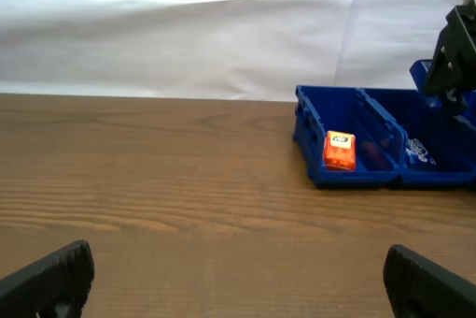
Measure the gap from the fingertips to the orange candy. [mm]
about 331 mm
